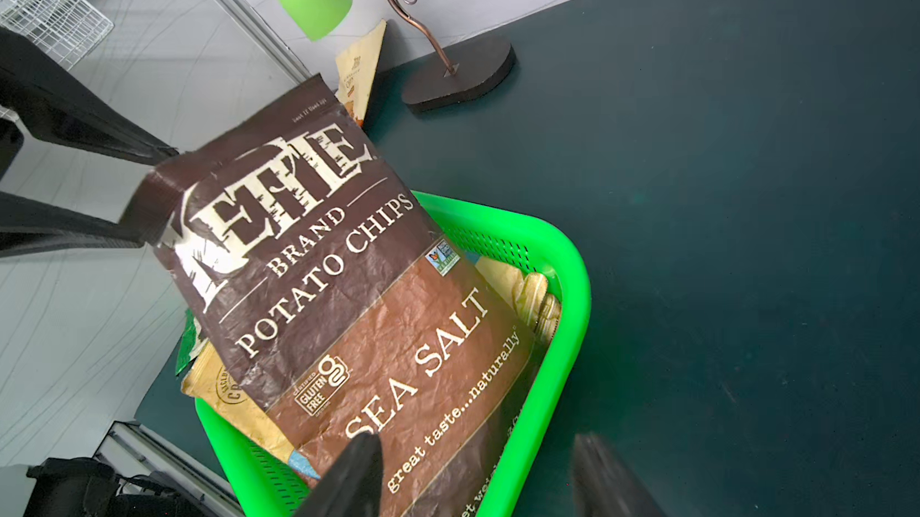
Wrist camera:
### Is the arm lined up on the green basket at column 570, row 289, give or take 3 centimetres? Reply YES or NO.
NO

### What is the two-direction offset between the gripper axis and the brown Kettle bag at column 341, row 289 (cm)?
Left by 8.3 centimetres, then down by 4.2 centimetres

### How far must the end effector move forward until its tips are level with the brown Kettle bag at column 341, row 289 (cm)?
About 13.6 centimetres

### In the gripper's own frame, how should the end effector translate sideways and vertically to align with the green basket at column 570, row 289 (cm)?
Right by 6.2 centimetres, then down by 4.1 centimetres

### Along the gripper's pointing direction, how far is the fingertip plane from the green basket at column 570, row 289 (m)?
About 0.137 metres

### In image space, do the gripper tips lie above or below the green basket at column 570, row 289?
Below

